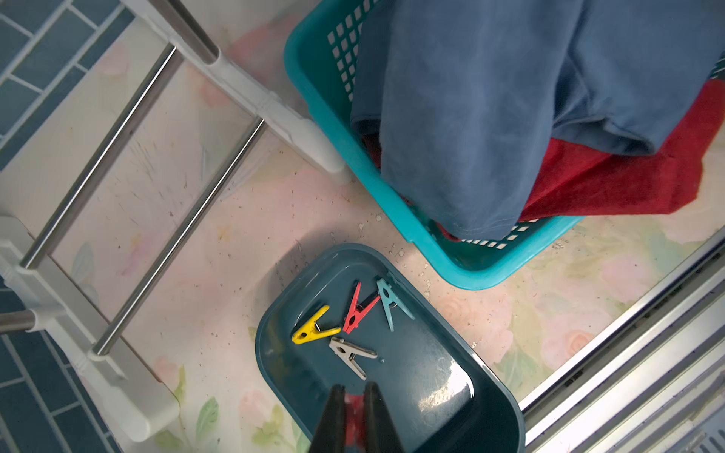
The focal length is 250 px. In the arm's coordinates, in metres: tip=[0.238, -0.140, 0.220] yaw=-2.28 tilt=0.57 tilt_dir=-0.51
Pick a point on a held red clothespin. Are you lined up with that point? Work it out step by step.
Held red clothespin: at (355, 415)
Where the gripper would land: (377, 305)
Offset right in the picture: about 0.001 m
Offset up in the picture: about -0.003 m
Picture right, in the arm's axes = (cos(yaw), sin(yaw)) = (cos(-2.28), sin(-2.28)) = (-0.651, -0.759)
Picture up, in the arm's axes = (-sin(yaw), cos(yaw)) = (0.759, -0.651)
Move = offset right * picture right + offset up * picture up = 0.001 * (-0.651, -0.759) + (-0.003) * (0.759, -0.651) = (-0.003, 0.001) m
Target = tip + move = (0.238, -0.140) + (-0.003, 0.001) = (0.235, -0.139) m
Distance to move = sqrt((-0.003)^2 + 0.001^2) = 0.003 m
Lined up (within 0.02 m)? 0.003 < 0.02, so yes
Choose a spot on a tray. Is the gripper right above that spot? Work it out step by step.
Tray: at (432, 376)
Where the gripper would land: (377, 305)
Offset right in the picture: about 0.059 m
Offset up in the picture: about -0.072 m
Picture right, in the arm's axes = (cos(yaw), sin(yaw)) = (cos(-2.28), sin(-2.28)) = (-0.651, -0.759)
Picture up, in the arm's axes = (-sin(yaw), cos(yaw)) = (0.759, -0.651)
Move = offset right * picture right + offset up * picture up = 0.059 * (-0.651, -0.759) + (-0.072) * (0.759, -0.651) = (-0.093, 0.002) m
Target = tip + move = (0.238, -0.140) + (-0.093, 0.002) = (0.145, -0.138) m
Distance to move = sqrt((-0.093)^2 + 0.002^2) = 0.093 m
Lined up (within 0.02 m)? 0.093 >= 0.02, so no
